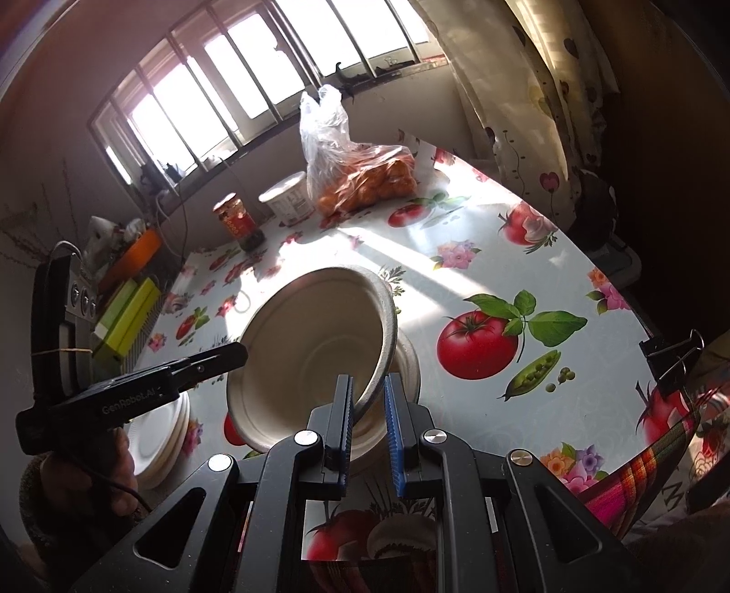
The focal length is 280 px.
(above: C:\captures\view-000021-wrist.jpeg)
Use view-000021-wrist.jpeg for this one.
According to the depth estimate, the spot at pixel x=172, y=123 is 55 cm from the camera.
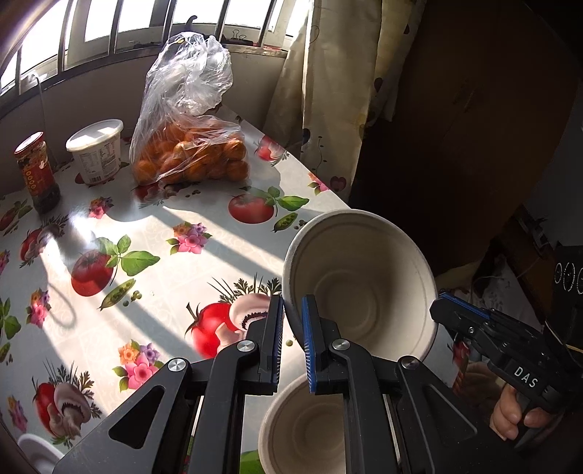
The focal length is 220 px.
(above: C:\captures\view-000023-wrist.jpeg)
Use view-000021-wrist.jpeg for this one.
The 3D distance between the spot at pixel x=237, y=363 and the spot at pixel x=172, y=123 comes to 86 cm.
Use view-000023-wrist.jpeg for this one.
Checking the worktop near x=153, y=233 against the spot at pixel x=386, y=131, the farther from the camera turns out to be the spot at pixel x=386, y=131.
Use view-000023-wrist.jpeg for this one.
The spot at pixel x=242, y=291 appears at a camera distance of 24 cm.
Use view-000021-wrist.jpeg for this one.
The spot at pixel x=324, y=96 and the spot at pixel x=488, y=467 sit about 50 cm from each other.
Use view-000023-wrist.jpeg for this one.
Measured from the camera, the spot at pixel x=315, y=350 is 8 cm away.
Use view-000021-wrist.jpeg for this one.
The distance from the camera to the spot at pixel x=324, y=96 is 36 cm.
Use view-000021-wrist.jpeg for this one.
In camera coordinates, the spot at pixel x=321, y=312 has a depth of 20 cm.
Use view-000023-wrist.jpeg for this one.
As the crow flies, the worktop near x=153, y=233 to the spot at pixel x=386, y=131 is 93 cm.
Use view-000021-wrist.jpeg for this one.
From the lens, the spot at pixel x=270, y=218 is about 73 cm away.
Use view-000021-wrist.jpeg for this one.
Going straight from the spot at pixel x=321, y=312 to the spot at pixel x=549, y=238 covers 24 cm.
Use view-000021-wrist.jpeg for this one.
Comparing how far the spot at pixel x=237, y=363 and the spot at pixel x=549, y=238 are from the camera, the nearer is the spot at pixel x=237, y=363.
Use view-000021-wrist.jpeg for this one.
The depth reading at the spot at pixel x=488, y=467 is 7 cm.
